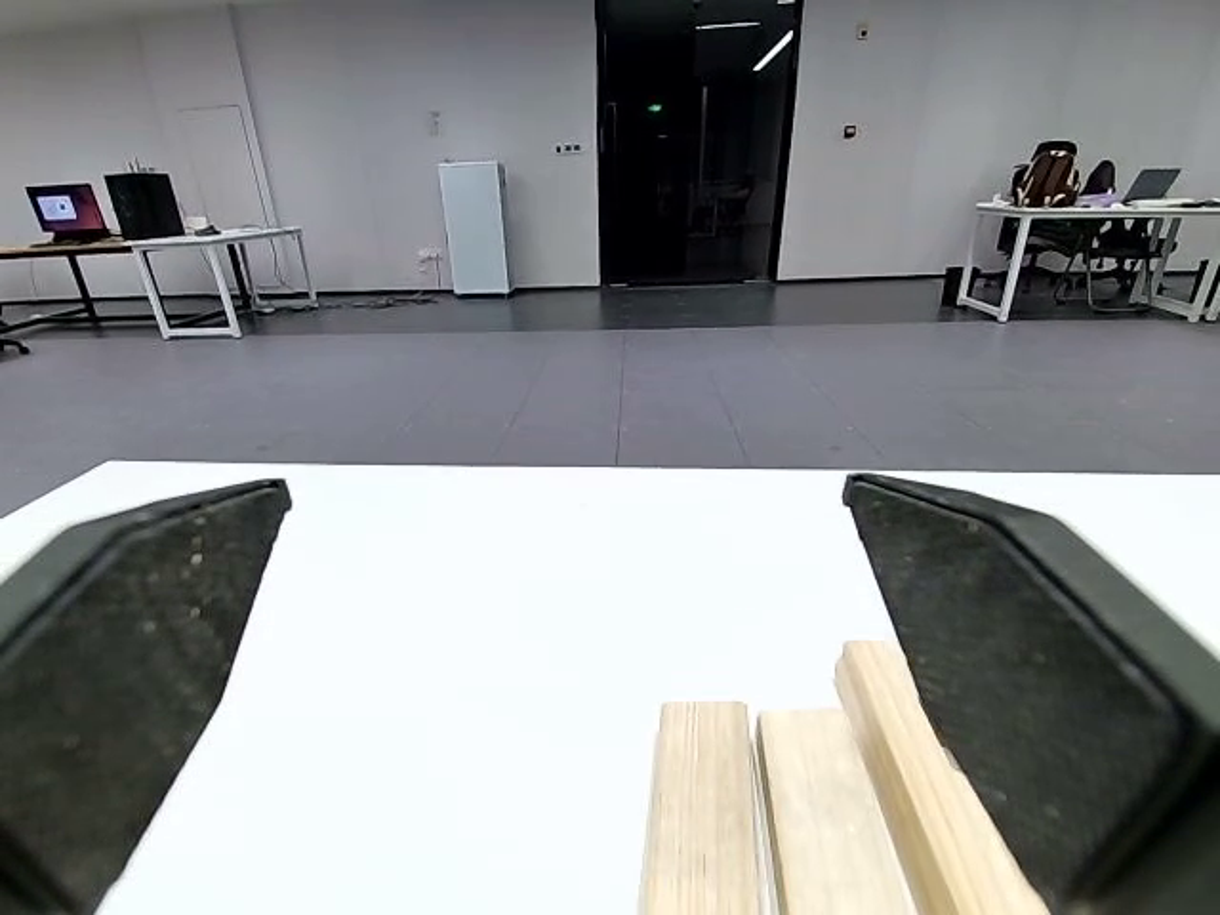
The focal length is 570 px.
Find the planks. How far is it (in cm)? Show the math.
Location: (822, 809)
Edges: (769, 823), (879, 807)
Size in pixels = √((879 - 769)² + (823 - 807)²) = 111 px
Actual size ≈ 4.4 cm
Distance from the camera = focal length × actual size / size in pixels = 570 × 4.4 / 111 = 22.6 cm
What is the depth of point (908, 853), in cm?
20.7
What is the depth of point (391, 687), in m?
0.31
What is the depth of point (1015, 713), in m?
0.06
